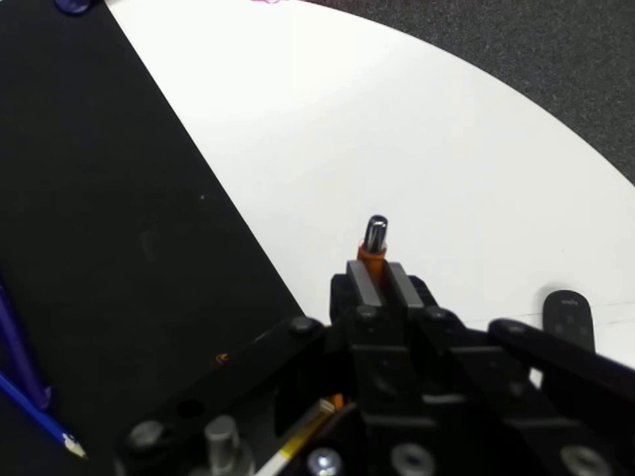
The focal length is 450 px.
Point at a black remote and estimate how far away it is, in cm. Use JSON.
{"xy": [568, 321], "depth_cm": 41.9}
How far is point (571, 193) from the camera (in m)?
0.46
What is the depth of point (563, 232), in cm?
45.1
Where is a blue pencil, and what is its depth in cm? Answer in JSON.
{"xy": [47, 424], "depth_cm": 31.5}
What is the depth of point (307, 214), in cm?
40.1
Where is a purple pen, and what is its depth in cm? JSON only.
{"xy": [39, 392], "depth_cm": 31.7}
